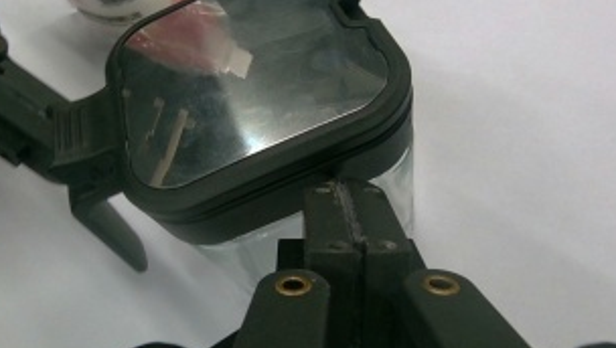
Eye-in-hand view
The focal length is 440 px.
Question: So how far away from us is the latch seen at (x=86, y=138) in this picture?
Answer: Approximately 13.6 centimeters

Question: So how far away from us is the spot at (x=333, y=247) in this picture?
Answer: Approximately 7.8 centimeters

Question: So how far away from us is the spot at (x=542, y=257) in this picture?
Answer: Approximately 15.7 centimeters

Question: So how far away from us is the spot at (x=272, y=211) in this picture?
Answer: Approximately 10.3 centimeters

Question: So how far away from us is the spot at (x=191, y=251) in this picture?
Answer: Approximately 19.0 centimeters

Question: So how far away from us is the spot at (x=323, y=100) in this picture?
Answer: Approximately 9.9 centimeters

